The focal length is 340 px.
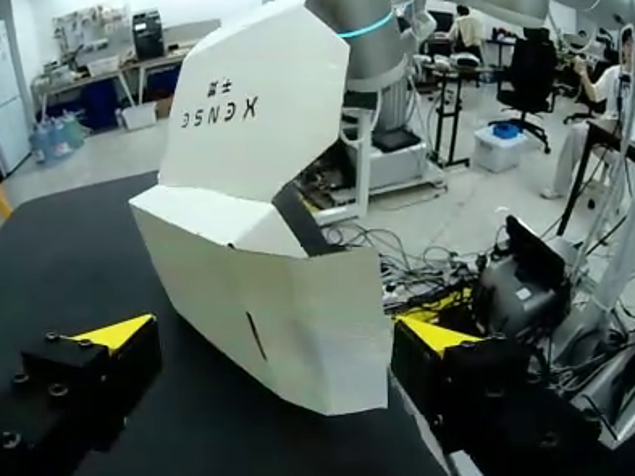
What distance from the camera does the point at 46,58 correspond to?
3.205 m

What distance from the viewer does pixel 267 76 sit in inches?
8.17

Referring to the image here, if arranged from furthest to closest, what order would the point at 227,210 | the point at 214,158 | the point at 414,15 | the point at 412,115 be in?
1. the point at 412,115
2. the point at 414,15
3. the point at 214,158
4. the point at 227,210

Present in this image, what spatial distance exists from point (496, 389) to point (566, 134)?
4.148m

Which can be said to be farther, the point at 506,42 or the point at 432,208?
the point at 506,42

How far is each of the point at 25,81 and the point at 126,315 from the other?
15.732ft

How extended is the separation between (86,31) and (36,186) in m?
2.554

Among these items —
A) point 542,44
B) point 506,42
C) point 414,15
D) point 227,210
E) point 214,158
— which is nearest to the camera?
point 227,210

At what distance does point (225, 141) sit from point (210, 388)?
0.234m

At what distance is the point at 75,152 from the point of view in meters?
3.094

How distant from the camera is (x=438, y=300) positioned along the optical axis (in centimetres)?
131.4

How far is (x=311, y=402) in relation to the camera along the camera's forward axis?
0.219 metres

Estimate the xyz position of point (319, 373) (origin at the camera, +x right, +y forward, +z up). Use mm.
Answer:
(2, 191, -80)

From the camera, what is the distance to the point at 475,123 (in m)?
3.114

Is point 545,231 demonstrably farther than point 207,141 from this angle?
Yes

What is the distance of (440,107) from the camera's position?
6.512ft

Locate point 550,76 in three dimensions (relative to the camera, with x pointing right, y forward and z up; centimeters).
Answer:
(226.0, 240.0, 140.7)

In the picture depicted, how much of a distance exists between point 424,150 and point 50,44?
5.041m

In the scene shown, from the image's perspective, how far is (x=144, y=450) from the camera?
239 millimetres

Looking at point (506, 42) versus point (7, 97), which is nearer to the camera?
point (7, 97)

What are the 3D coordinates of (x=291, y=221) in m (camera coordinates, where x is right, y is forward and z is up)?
(-0.040, 0.533, 0.025)

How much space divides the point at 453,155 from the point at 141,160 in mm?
2698

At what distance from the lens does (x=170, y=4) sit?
348.8 centimetres
